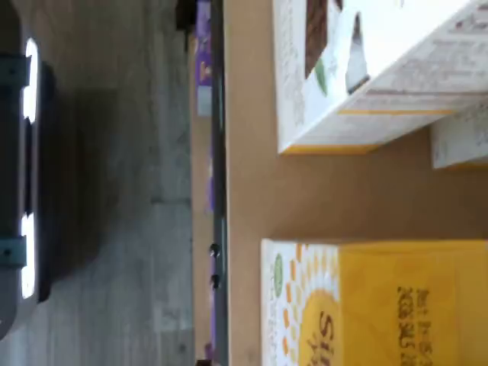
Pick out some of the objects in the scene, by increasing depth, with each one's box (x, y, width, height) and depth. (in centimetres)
1. yellow box: [262, 239, 226, 127], 12.5 cm
2. white box: [274, 0, 214, 153], 14.8 cm
3. white box: [431, 101, 57, 68], 24.8 cm
4. purple box: [195, 0, 17, 116], 73.0 cm

